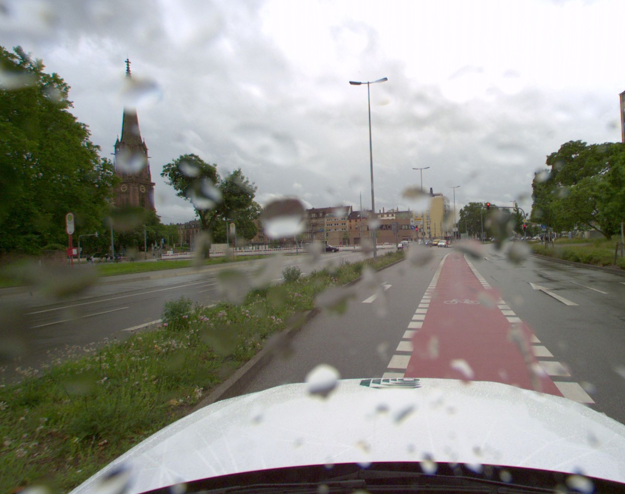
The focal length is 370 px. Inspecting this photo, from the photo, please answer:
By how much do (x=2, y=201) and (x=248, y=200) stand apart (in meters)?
18.7

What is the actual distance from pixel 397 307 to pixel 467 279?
6.53 metres

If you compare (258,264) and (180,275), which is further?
(258,264)

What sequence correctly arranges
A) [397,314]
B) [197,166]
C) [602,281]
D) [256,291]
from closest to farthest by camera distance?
[397,314] < [256,291] < [602,281] < [197,166]

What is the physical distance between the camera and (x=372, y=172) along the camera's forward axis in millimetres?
24136

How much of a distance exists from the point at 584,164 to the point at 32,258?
8122 cm

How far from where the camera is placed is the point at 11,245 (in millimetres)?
38332

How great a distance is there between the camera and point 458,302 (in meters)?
8.52

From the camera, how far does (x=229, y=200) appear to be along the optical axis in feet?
133

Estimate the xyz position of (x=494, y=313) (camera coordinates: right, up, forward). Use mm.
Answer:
(3768, -1376, 7009)

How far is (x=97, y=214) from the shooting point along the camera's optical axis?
146 feet

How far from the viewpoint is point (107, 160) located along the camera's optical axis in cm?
4701

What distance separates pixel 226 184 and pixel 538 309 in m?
37.8

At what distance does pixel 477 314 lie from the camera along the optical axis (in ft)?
22.6

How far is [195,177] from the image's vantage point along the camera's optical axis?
40.8 metres

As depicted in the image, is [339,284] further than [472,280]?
No

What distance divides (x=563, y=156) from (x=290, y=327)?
76.5 meters

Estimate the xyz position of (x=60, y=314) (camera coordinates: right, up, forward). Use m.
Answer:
(-6.70, -1.81, 11.70)

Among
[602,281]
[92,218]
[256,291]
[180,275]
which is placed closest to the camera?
[256,291]

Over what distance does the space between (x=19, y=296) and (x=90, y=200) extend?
110 ft

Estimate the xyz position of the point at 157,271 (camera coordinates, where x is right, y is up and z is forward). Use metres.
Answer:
(-10.24, -1.64, 27.83)

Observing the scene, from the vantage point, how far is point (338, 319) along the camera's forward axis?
736 cm

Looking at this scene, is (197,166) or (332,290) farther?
(197,166)
